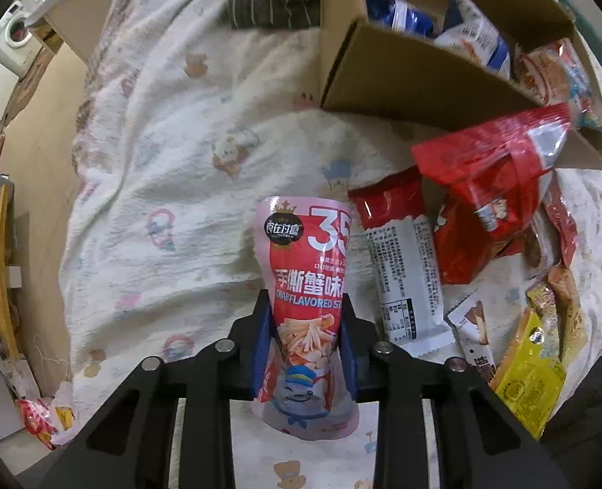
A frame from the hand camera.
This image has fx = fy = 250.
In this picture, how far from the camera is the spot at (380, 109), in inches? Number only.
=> 5.2
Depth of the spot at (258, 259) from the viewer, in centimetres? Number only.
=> 10.2
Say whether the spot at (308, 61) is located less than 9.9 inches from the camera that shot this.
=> Yes
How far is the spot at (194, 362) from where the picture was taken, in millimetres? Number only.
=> 67
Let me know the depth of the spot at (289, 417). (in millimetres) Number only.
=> 91
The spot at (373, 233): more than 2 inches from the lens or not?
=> Yes
